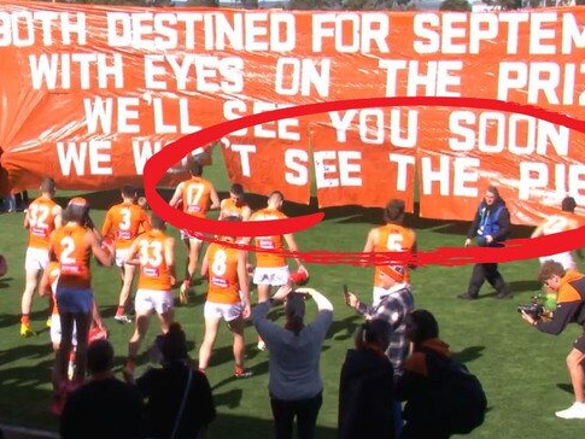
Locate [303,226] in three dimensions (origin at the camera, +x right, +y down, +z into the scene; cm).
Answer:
(20, 12, 2103)

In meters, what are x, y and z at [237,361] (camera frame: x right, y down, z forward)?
(-0.60, 1.53, 12.10)

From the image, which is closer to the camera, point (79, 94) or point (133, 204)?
point (133, 204)

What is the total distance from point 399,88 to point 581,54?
10.5 ft

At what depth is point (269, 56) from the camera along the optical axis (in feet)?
68.4

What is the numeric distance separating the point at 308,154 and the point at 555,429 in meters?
11.1

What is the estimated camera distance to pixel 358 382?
25.5 ft

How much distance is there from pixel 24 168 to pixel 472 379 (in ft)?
53.1

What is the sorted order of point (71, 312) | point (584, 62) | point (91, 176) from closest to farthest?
point (71, 312), point (584, 62), point (91, 176)

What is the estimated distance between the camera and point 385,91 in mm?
20072

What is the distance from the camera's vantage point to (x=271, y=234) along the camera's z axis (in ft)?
46.0

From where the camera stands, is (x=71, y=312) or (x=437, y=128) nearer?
(x=71, y=312)

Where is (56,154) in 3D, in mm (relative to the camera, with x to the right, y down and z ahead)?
(-4674, -1276, 22292)

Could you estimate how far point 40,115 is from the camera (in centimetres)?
2233

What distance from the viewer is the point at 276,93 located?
68.3 ft

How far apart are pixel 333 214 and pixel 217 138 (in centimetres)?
273

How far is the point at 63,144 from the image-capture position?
22228 millimetres

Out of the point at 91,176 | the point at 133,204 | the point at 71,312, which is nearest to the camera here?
the point at 71,312

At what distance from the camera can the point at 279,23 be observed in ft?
68.2

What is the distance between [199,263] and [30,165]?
6.13 m

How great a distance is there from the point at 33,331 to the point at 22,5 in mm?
10037

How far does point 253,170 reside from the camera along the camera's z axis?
21472mm

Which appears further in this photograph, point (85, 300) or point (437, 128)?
point (437, 128)
